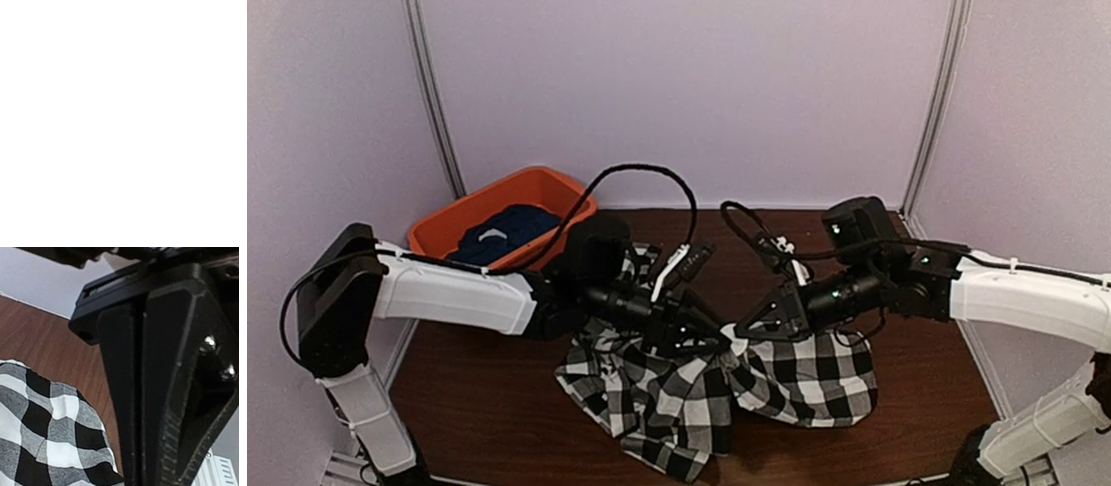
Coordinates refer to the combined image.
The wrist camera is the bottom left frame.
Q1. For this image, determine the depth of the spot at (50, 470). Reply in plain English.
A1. Approximately 0.26 meters.

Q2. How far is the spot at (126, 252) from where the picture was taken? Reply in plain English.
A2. Somewhere near 0.10 meters.

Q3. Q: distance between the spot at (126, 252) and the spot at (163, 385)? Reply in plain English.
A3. 0.05 meters or so.

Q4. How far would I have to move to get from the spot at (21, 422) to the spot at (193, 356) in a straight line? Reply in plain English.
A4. Somewhere around 0.24 meters.

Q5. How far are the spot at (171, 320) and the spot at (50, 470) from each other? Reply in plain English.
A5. About 0.23 meters apart.

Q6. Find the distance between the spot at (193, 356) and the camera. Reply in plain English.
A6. It's roughly 0.09 meters from the lens.

